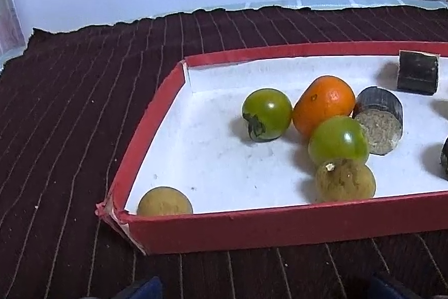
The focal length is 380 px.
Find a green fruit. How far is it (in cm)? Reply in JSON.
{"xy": [265, 109], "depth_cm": 23.8}
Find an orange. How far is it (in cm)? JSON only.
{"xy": [327, 97], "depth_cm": 22.4}
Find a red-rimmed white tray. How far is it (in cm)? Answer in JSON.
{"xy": [249, 191], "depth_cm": 21.8}
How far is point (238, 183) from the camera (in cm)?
22.4
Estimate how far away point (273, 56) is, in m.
0.309
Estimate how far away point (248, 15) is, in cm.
53.1
